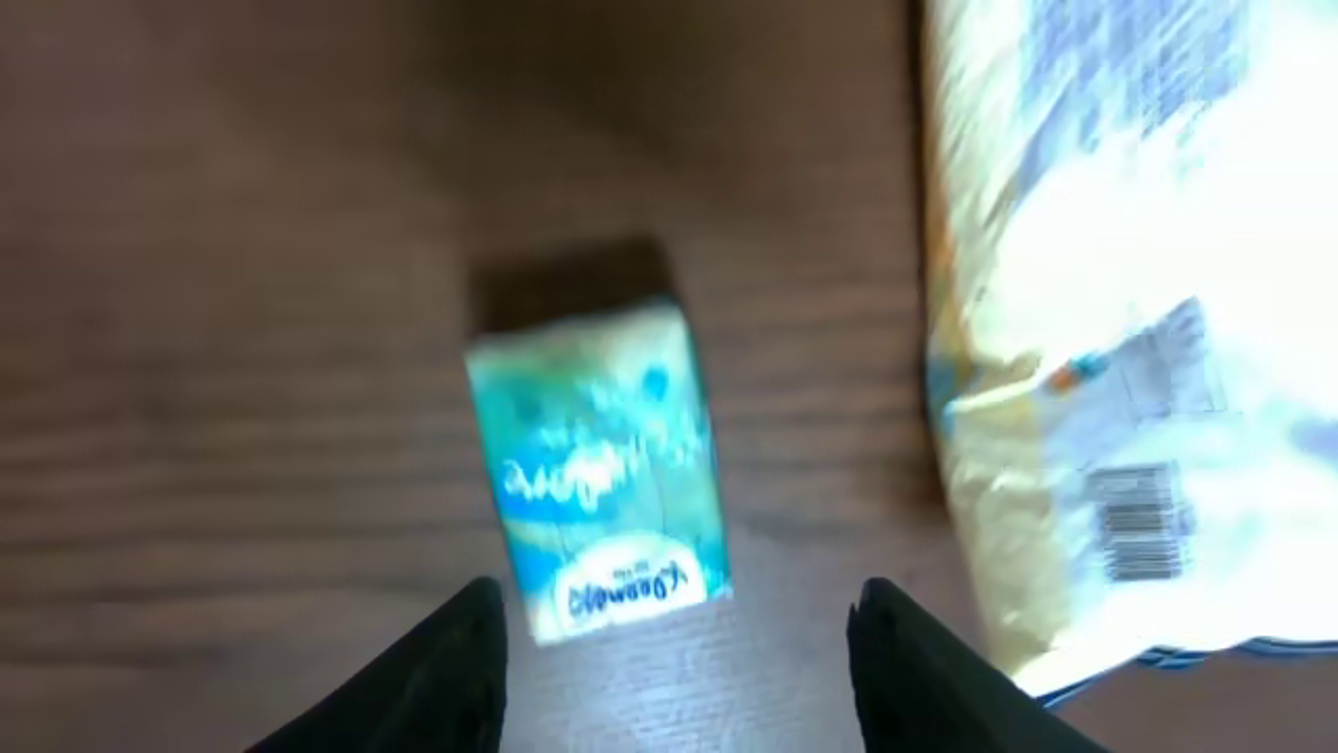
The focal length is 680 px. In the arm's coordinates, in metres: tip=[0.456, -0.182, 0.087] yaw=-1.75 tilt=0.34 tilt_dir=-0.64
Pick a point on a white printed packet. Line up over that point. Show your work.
White printed packet: at (1132, 128)
Where the gripper would land: (632, 497)
Error right in the image: about 0.110 m
Error up in the image: about 0.082 m
Image right, in the arm's axes = (cos(yaw), sin(yaw)) = (cos(-1.75), sin(-1.75)) = (-0.178, -0.984)
Image up, in the arm's axes = (-sin(yaw), cos(yaw)) = (0.984, -0.178)
Move = error right * image right + error up * image up = 0.110 * (-0.178, -0.984) + 0.082 * (0.984, -0.178) = (0.061, -0.123) m
Goal = tip + move = (0.456, -0.182) + (0.061, -0.123) = (0.517, -0.305) m
Length of the move = sqrt(0.061^2 + (-0.123)^2) = 0.137 m
Lined up before the move (within 0.02 m)? 0.137 >= 0.02, so no
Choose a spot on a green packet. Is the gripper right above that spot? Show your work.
Green packet: at (588, 383)
Where the gripper would land: (632, 497)
Error right in the image: about -0.010 m
Error up in the image: about 0.025 m
Image right, in the arm's axes = (cos(yaw), sin(yaw)) = (cos(-1.75), sin(-1.75)) = (-0.178, -0.984)
Image up, in the arm's axes = (-sin(yaw), cos(yaw)) = (0.984, -0.178)
Move = error right * image right + error up * image up = -0.010 * (-0.178, -0.984) + 0.025 * (0.984, -0.178) = (0.026, 0.005) m
Goal = tip + move = (0.456, -0.182) + (0.026, 0.005) = (0.482, -0.177) m
Length of the move = sqrt(0.026^2 + 0.005^2) = 0.026 m
Lined up (within 0.02 m)? 0.026 >= 0.02, so no
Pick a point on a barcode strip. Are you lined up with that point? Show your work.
Barcode strip: at (1136, 492)
Where the gripper would land: (632, 497)
Error right in the image: about 0.112 m
Error up in the image: about 0.001 m
Image right, in the arm's axes = (cos(yaw), sin(yaw)) = (cos(-1.75), sin(-1.75)) = (-0.178, -0.984)
Image up, in the arm's axes = (-sin(yaw), cos(yaw)) = (0.984, -0.178)
Move = error right * image right + error up * image up = 0.112 * (-0.178, -0.984) + 0.001 * (0.984, -0.178) = (-0.019, -0.110) m
Goal = tip + move = (0.456, -0.182) + (-0.019, -0.110) = (0.437, -0.292) m
Length of the move = sqrt((-0.019)^2 + (-0.110)^2) = 0.112 m
Lined up (within 0.02 m)? 0.112 >= 0.02, so no
